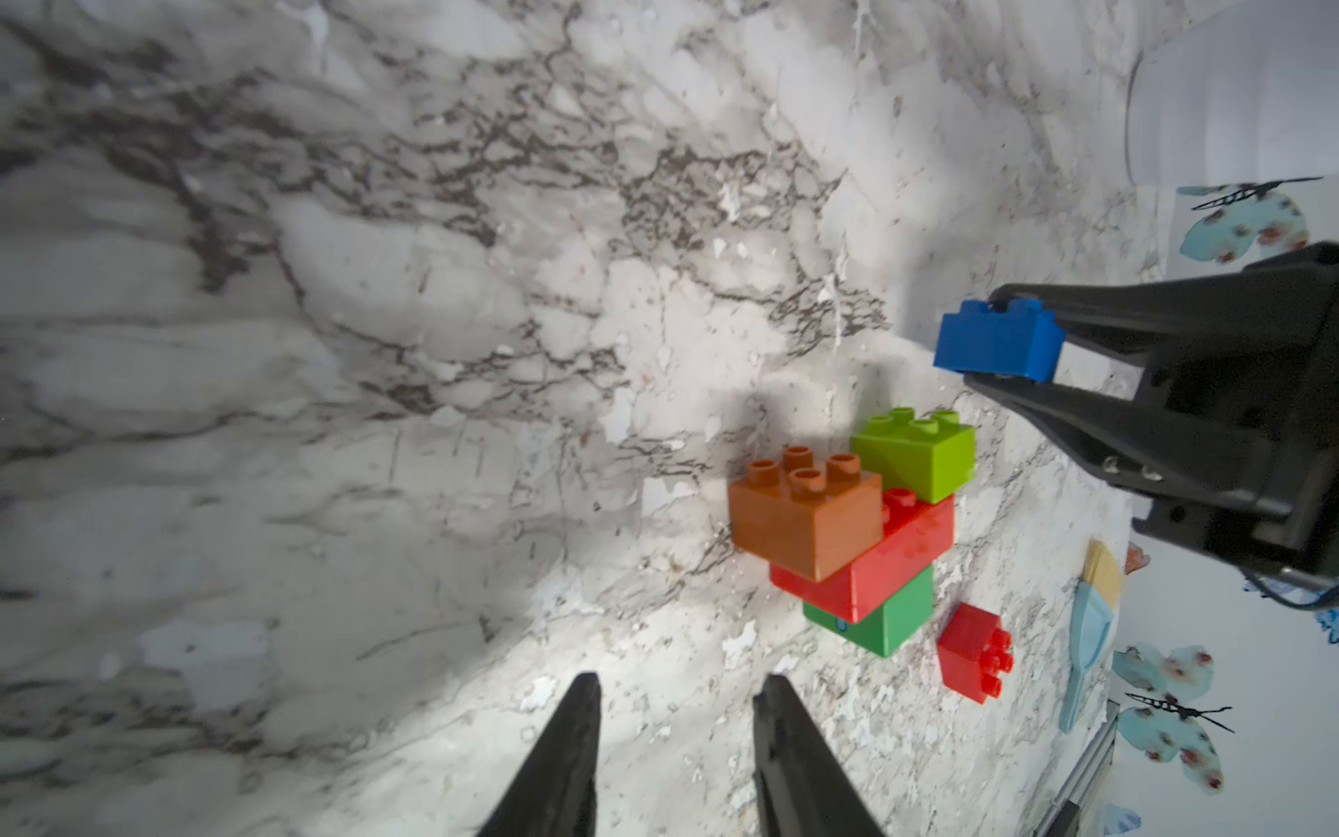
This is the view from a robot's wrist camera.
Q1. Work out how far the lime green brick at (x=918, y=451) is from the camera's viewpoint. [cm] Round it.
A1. Roughly 16 cm

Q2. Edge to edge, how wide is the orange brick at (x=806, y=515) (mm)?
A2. Roughly 43 mm

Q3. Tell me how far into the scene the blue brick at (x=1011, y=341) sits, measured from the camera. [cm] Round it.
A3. Roughly 14 cm

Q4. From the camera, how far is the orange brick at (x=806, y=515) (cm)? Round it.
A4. Roughly 12 cm

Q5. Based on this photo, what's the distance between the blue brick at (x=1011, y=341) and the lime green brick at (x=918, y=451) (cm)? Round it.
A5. Roughly 4 cm

